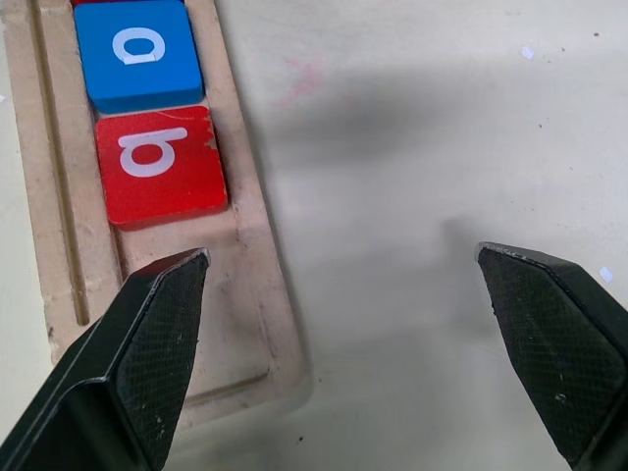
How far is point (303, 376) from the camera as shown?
11.8cm

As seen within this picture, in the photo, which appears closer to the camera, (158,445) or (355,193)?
(158,445)

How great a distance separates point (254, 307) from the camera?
0.118 meters

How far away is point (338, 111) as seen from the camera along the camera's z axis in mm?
146

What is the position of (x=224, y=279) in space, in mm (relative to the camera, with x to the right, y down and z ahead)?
(-26, 13, 118)

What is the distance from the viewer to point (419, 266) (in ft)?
0.444

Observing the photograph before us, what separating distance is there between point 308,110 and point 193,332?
0.303ft

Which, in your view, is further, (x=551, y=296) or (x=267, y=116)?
(x=267, y=116)

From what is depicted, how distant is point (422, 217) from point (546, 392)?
7.5 centimetres

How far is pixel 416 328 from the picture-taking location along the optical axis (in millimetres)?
129

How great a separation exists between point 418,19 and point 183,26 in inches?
3.89

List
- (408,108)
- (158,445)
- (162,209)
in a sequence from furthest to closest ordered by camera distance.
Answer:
(408,108)
(162,209)
(158,445)

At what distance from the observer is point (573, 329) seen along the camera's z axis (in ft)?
0.221

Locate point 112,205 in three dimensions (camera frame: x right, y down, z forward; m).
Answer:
(-0.056, -0.009, 0.110)

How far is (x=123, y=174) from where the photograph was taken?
0.112 m

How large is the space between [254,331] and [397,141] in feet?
0.286

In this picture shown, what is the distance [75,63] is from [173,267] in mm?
94

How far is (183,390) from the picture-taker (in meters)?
0.080

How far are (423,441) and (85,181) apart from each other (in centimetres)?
13.3

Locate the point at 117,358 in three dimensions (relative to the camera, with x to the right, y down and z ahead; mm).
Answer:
(-30, 19, 59)

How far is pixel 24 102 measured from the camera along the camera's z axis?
12.1 centimetres

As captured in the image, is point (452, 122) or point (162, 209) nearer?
point (162, 209)

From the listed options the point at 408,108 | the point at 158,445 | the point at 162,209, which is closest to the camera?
the point at 158,445
